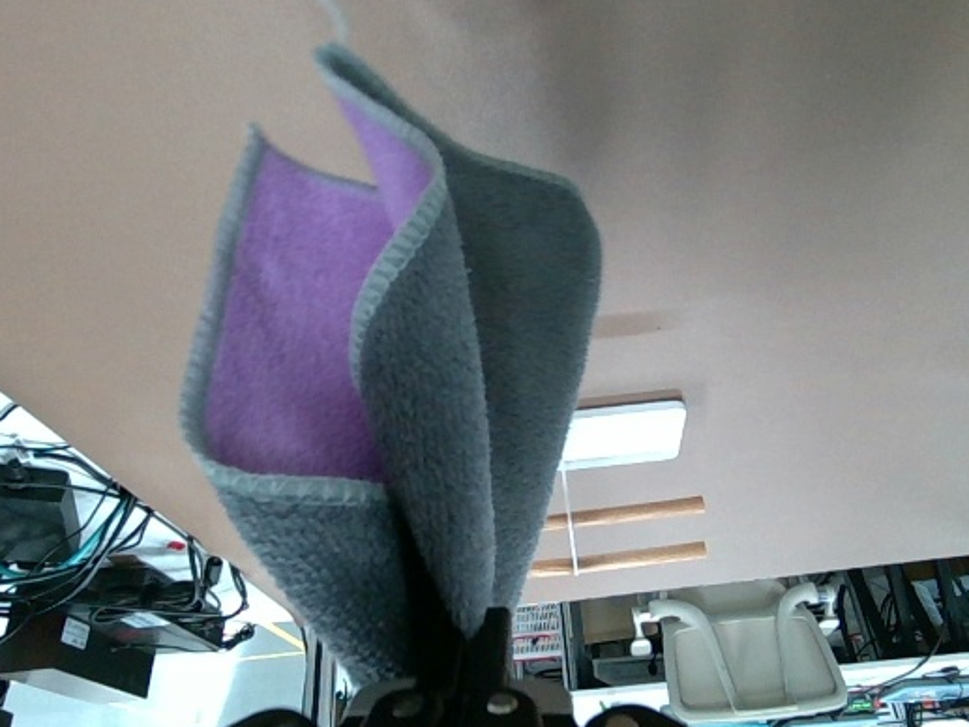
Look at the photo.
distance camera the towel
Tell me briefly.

It's 135 mm away.

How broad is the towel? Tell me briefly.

88 mm or so.

